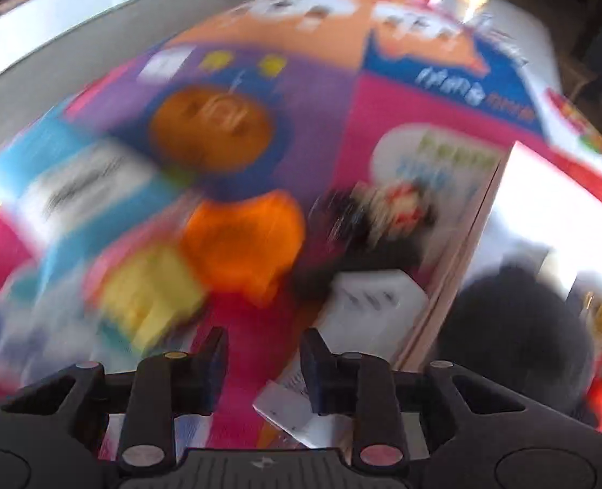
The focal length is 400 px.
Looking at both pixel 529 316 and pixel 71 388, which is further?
pixel 529 316

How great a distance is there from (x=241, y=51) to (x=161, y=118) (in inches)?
4.03

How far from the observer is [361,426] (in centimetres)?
6.8

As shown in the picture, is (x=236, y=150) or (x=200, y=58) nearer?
(x=236, y=150)

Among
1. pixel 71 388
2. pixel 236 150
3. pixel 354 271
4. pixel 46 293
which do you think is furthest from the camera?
pixel 236 150

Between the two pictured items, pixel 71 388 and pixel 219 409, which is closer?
pixel 71 388

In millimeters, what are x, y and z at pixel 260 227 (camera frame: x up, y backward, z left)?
(9, -204, 21)

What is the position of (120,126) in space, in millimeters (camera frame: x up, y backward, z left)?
(83, -252, 124)

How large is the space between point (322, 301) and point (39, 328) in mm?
150

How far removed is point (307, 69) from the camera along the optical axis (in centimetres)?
31.1

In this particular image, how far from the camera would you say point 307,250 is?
8.44 inches

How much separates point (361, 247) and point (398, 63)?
21.4cm

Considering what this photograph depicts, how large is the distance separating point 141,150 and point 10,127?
1109 millimetres

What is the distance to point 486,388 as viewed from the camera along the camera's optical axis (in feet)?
0.26

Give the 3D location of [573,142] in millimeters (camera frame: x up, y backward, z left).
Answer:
(102, -337, -284)

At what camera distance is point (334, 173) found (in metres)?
0.27

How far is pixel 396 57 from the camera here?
341 millimetres

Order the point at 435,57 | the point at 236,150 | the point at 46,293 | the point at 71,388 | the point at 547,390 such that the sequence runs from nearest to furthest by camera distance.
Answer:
the point at 71,388 < the point at 547,390 < the point at 46,293 < the point at 236,150 < the point at 435,57

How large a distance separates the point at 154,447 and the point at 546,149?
38.1cm

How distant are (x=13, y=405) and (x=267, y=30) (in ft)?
1.18

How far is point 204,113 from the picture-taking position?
0.27m

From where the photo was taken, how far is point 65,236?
0.16 metres

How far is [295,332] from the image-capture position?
201 millimetres
